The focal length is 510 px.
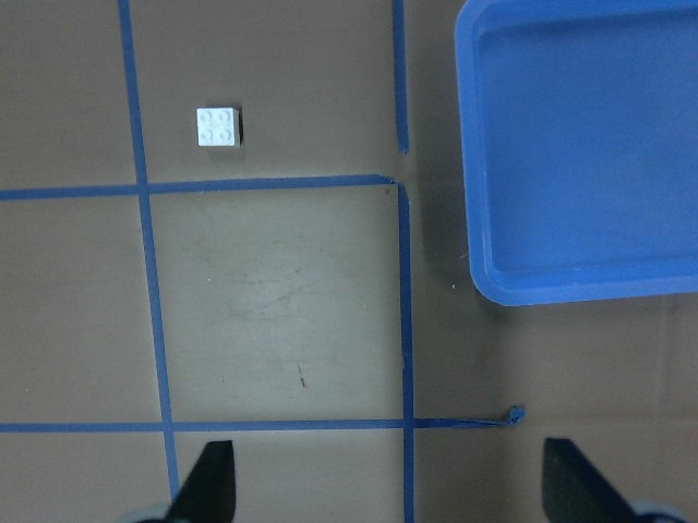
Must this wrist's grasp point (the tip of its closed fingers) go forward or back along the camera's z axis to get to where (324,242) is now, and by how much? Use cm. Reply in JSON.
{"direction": "forward", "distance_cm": 31.2}

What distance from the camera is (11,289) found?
0.492 meters

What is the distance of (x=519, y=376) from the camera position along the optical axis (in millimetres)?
486

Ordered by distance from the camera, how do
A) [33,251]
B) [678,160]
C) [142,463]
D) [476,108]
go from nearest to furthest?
[476,108] → [678,160] → [33,251] → [142,463]

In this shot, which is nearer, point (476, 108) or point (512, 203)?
point (476, 108)

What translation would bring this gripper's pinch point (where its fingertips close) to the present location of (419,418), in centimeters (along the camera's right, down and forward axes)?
(5.4, 9.6, 33.7)

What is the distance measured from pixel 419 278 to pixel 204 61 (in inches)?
10.85

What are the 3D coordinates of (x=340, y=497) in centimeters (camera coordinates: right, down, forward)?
(-1.1, 23.9, 51.6)

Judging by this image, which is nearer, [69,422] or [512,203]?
[512,203]

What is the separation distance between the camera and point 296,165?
0.461 m

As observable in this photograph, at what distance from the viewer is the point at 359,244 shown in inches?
18.54

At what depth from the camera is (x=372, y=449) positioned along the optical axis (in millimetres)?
505

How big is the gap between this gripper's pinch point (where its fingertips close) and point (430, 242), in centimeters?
32.3

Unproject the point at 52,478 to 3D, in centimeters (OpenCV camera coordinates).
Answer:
(-31.2, 22.5, 52.5)

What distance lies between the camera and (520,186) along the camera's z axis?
0.455 m

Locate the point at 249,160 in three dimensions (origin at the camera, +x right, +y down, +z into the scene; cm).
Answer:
(-9.4, -9.4, 46.2)

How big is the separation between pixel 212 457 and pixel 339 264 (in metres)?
0.347

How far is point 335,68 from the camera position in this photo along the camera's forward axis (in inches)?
17.55

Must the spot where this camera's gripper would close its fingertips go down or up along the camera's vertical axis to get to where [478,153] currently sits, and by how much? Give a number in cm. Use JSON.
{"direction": "up", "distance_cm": 15.0}

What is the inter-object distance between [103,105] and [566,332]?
47.7 centimetres

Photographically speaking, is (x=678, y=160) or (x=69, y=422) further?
(x=69, y=422)

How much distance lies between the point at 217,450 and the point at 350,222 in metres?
0.345

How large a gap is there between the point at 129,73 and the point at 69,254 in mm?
179

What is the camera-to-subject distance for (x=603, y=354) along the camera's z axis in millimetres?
479

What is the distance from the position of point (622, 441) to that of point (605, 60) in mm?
358

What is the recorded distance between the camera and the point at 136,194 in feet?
1.546

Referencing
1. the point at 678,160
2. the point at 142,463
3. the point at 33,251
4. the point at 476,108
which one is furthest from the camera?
the point at 142,463
